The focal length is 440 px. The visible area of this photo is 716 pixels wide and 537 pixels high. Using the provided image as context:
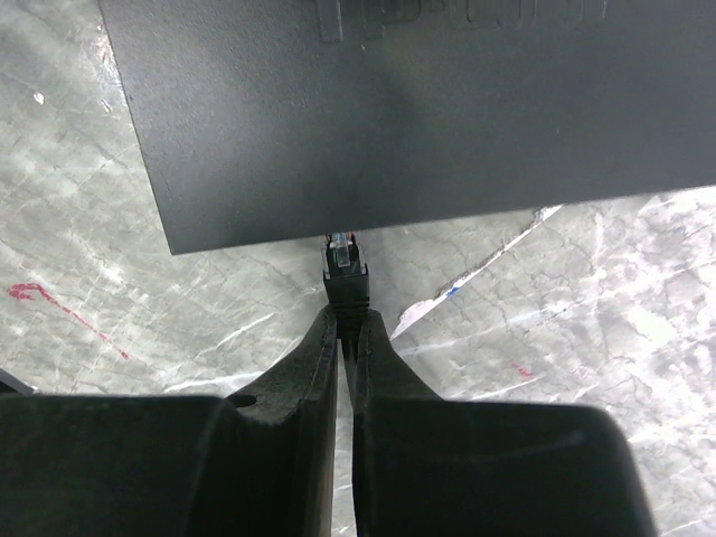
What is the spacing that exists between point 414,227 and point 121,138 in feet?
0.29

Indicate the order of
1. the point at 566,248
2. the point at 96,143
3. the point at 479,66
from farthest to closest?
the point at 566,248, the point at 96,143, the point at 479,66

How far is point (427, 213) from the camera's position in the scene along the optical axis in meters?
0.11

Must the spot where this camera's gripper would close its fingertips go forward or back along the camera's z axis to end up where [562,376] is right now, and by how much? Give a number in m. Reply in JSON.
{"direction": "forward", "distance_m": 0.025}

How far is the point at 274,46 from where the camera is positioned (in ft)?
0.31

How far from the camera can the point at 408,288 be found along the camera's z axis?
5.92 inches

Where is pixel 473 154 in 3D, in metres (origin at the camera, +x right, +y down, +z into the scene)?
(0.026, -0.027, 0.105)

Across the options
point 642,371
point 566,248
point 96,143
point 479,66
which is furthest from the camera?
point 642,371

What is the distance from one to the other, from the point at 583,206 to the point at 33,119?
0.17 meters

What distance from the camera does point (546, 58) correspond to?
0.318ft

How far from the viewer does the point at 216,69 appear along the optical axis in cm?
9.6

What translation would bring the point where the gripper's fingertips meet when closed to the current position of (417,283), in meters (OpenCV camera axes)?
(0.023, -0.013, 0.001)

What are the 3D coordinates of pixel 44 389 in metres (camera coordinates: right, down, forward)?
(-0.111, 0.043, 0.150)

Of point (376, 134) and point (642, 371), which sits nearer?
point (376, 134)

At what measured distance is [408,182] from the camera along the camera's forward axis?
4.26 inches

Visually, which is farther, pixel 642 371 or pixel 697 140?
pixel 642 371

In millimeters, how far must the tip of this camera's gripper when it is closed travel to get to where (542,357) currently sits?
78

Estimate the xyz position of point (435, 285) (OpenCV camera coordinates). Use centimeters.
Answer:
(2.4, 0.7, 15.1)

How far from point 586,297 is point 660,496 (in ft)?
0.42

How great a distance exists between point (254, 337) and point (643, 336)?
14.9cm

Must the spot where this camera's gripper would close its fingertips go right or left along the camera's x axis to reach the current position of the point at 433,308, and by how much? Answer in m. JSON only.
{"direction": "right", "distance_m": 0.029}

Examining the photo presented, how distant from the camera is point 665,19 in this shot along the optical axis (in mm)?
99

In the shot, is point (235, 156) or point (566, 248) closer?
point (235, 156)

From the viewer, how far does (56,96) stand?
0.12m

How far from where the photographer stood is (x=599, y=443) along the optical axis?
3.2 centimetres

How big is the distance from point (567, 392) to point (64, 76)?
0.657 feet

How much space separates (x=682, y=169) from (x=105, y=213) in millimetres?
162
